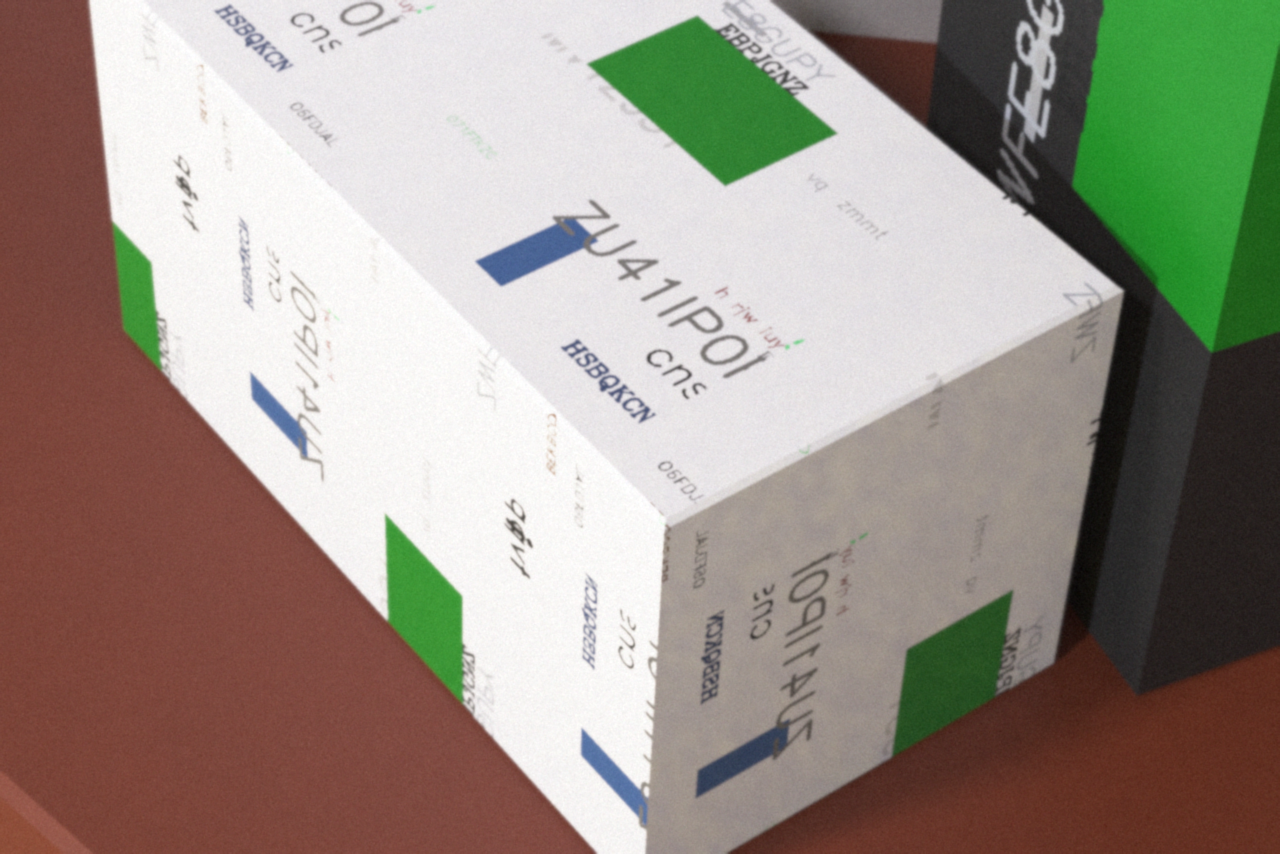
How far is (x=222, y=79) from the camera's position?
447mm

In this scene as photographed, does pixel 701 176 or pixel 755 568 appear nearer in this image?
pixel 755 568

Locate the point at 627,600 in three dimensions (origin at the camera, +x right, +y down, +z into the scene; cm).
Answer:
(-0.2, 2.2, 40.8)

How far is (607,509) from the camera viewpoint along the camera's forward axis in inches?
15.82

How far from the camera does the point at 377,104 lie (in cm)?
44.5

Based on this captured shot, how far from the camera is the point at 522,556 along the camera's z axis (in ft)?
1.406

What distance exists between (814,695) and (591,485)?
5.4 cm

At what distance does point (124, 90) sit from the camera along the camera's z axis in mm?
476

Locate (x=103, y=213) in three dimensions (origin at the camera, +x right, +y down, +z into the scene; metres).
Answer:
(-0.088, -0.035, 0.540)

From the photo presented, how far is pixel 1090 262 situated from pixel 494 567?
9.1 cm

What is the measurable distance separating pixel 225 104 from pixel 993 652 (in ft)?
0.432

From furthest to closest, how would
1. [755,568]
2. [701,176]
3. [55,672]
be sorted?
1. [55,672]
2. [701,176]
3. [755,568]

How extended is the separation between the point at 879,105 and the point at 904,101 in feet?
0.396

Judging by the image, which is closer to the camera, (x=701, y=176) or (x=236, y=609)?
(x=701, y=176)

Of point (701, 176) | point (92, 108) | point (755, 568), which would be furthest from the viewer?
point (92, 108)

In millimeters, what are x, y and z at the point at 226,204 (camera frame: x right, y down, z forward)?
(-58, -31, 462)

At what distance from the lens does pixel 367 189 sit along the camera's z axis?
1.418 feet

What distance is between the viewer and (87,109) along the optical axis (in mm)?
558

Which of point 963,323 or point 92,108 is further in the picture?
point 92,108

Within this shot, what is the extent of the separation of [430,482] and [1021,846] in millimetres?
96

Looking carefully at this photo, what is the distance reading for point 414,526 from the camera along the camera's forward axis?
0.454 m

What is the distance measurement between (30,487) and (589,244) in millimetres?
115

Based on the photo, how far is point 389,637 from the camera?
47.6 cm
